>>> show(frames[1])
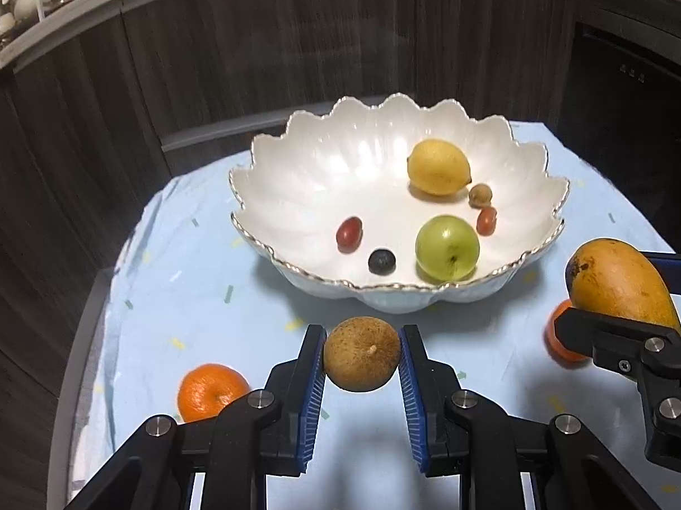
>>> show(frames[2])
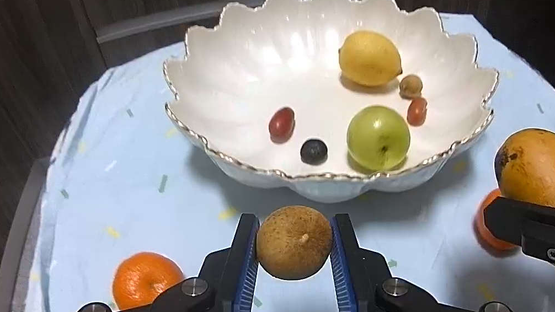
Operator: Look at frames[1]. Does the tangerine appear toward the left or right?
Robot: left
